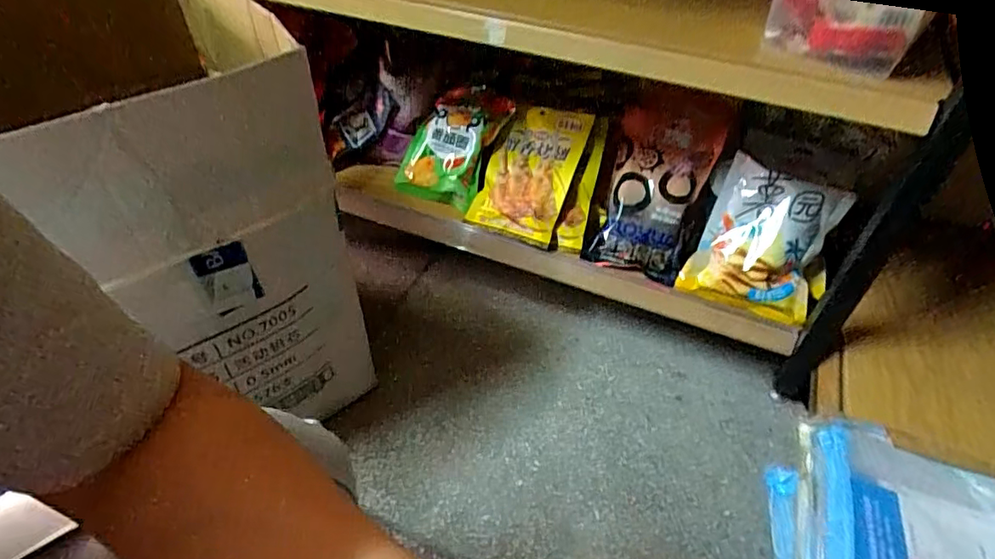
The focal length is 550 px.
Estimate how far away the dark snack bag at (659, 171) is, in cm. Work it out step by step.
Endpoints: (688, 88), (633, 270)
Physical size ≈ 29.0 cm
Size in the image = √((688 − 633)² + (270 − 88)²) = 190 px
Depth = focal length × physical size ÷ size in the image = 550 × 29.0 ÷ 190 = 83.9 cm
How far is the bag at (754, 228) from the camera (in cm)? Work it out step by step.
Endpoints: (790, 176), (736, 307)
Physical size ≈ 19.7 cm
Size in the image = √((790 − 736)² + (307 − 176)²) = 142 px
Depth = focal length × physical size ÷ size in the image = 550 × 19.7 ÷ 142 = 76.3 cm
